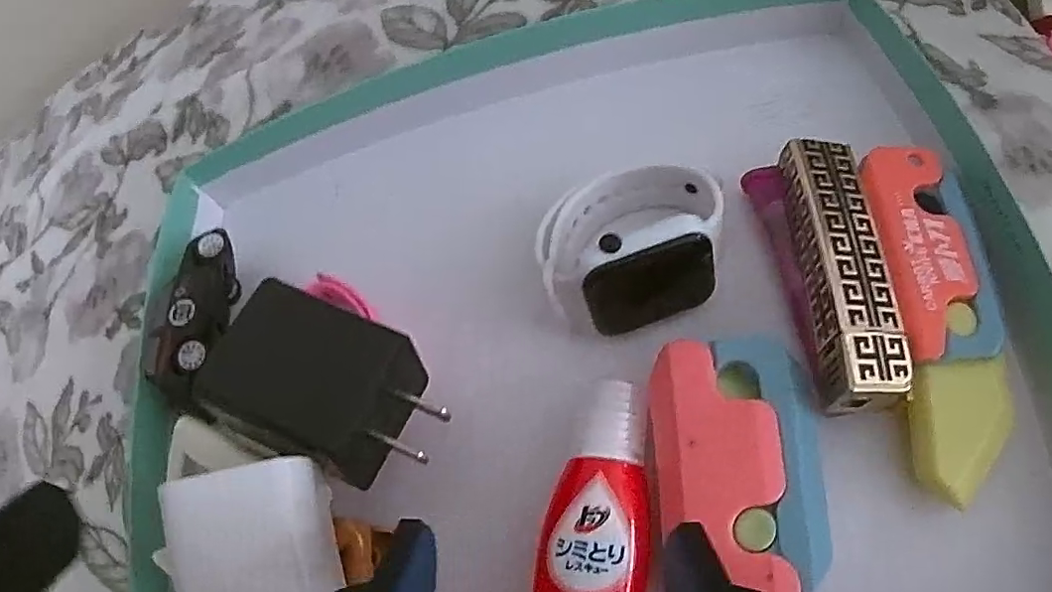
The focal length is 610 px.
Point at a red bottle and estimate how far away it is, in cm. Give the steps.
Pixel: (595, 541)
Endpoints: (544, 516), (651, 533)
Span in the image = sqrt((651 - 544)^2 + (533 - 516)^2) = 108 px
Physical span ≈ 2.7 cm
Distance from the camera = focal length * physical span / span in the image = 610 * 2.7 / 108 = 15.2 cm
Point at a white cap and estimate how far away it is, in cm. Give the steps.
Pixel: (612, 425)
Endpoints: (608, 458), (617, 379)
Span in the image = sqrt((617 - 608)^2 + (458 - 379)^2) = 80 px
Physical span ≈ 2.1 cm
Distance from the camera = focal length * physical span / span in the image = 610 * 2.1 / 80 = 16.0 cm
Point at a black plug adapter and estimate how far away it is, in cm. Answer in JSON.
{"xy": [304, 375], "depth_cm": 14.7}
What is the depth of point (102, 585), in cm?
20.2
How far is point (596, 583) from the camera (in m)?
0.139
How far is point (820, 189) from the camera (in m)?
0.153
